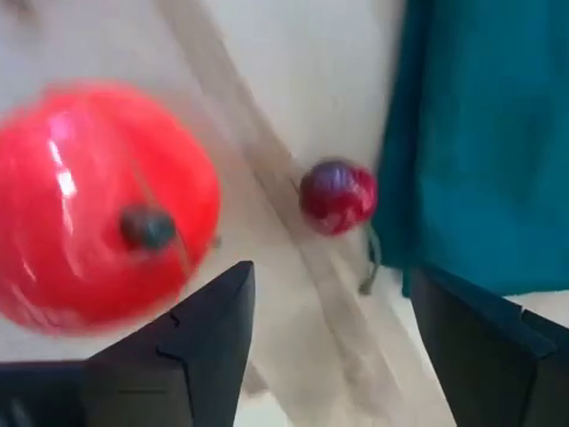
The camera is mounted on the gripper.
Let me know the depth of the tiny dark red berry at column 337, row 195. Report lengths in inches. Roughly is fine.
4 inches
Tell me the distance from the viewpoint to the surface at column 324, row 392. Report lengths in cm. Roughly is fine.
15 centimetres
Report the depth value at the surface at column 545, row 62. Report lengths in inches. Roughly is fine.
4 inches
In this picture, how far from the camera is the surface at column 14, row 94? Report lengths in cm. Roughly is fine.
12 centimetres
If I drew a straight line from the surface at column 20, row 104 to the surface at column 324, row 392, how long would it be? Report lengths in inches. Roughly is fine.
6 inches
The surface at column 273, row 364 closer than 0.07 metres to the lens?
no
